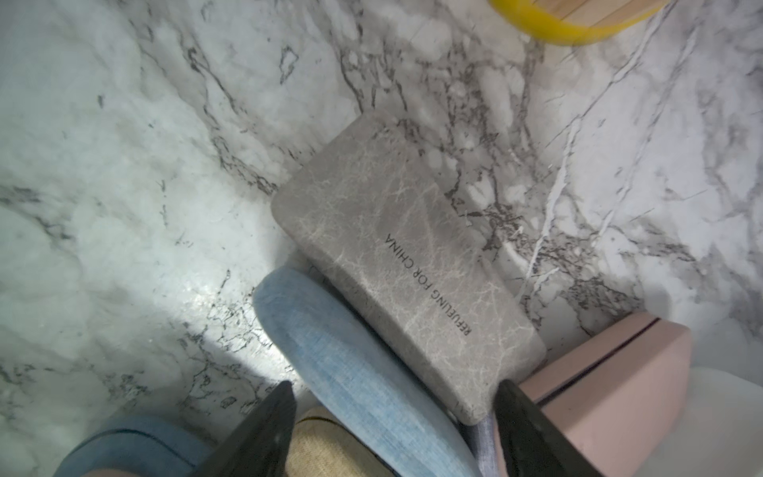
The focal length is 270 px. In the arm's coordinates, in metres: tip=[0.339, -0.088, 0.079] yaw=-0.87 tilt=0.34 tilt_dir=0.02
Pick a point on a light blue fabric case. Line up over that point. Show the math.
Light blue fabric case: pixel (350, 363)
Going straight down, the gripper lands at: (380, 365)
Offset right in the image ≈ -0.012 m
Offset up in the image ≈ 0.004 m
Image right, in the arm's axes = (cos(yaw), sin(yaw)) = (cos(-0.87), sin(-0.87)) = (0.645, -0.764)
Image up, in the arm's axes = (-sin(yaw), cos(yaw)) = (0.764, 0.645)
Move = offset right * image right + offset up * image up = -0.012 * (0.645, -0.764) + 0.004 * (0.764, 0.645) = (-0.005, 0.012) m
Goal = tip + move = (0.339, -0.088) + (-0.005, 0.012) = (0.334, -0.076) m
Length of the move = sqrt((-0.005)^2 + 0.012^2) = 0.013 m
Already lined up (within 0.02 m)? 0.013 < 0.02, so yes
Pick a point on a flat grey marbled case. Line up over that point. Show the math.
Flat grey marbled case: pixel (404, 269)
Going straight down, the gripper lands at: (380, 365)
Offset right in the image ≈ 0.016 m
Offset up in the image ≈ 0.031 m
Image right, in the arm's axes = (cos(yaw), sin(yaw)) = (cos(-0.87), sin(-0.87)) = (0.645, -0.764)
Image up, in the arm's axes = (-sin(yaw), cos(yaw)) = (0.764, 0.645)
Move = offset right * image right + offset up * image up = 0.016 * (0.645, -0.764) + 0.031 * (0.764, 0.645) = (0.034, 0.008) m
Goal = tip + move = (0.339, -0.088) + (0.034, 0.008) = (0.373, -0.080) m
Length of the move = sqrt(0.034^2 + 0.008^2) = 0.035 m
Already lined up (within 0.02 m)? 0.035 >= 0.02, so no
